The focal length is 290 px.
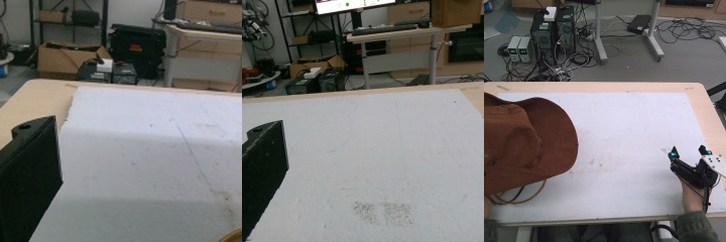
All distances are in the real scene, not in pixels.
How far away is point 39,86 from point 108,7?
2962mm

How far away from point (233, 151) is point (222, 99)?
18.6 cm

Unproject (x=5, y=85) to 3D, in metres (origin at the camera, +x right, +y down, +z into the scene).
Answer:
(-0.982, -0.304, 2.589)

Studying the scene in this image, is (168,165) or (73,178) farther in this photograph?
(168,165)

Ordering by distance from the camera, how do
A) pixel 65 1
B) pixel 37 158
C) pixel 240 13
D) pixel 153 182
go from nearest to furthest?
pixel 37 158, pixel 153 182, pixel 240 13, pixel 65 1

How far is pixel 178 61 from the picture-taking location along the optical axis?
6.468 feet

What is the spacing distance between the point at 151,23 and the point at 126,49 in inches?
32.25

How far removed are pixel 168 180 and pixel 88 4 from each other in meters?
3.322

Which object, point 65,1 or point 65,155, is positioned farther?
point 65,1

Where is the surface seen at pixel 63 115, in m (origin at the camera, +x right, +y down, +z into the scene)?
(-0.079, -0.008, 0.412)

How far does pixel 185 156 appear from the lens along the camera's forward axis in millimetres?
284

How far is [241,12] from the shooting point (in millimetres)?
2510

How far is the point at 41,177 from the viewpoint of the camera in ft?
0.283

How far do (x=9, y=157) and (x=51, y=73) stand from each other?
2.717 metres

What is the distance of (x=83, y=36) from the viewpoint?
324.9 cm

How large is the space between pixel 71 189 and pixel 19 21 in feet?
10.933

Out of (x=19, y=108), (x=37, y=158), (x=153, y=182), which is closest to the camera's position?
(x=37, y=158)

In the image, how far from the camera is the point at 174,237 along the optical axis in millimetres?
187

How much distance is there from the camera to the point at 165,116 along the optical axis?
0.380m

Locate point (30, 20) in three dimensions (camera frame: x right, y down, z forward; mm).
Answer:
(-964, -1075, 3179)

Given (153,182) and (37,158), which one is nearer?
(37,158)

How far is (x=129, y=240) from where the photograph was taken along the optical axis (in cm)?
18.4

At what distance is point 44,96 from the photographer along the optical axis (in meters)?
0.474
